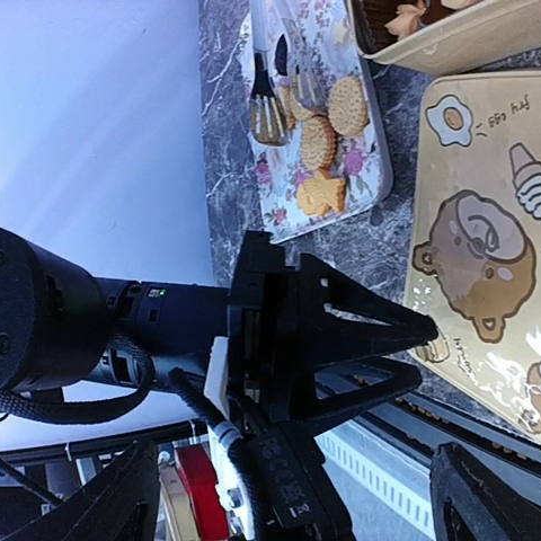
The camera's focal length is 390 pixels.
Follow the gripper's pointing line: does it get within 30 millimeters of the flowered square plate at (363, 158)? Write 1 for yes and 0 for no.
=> 0
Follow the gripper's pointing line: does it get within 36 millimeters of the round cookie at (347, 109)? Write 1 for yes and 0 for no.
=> 0
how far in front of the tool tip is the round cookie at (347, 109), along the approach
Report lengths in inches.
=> 9.5 inches
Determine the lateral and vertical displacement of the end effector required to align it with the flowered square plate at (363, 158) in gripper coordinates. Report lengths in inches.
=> 2.0 inches right / 1.7 inches up
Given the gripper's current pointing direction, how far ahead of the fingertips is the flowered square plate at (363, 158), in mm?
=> 233 millimeters
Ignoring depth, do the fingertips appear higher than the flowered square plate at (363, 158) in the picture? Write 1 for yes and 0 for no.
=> 0
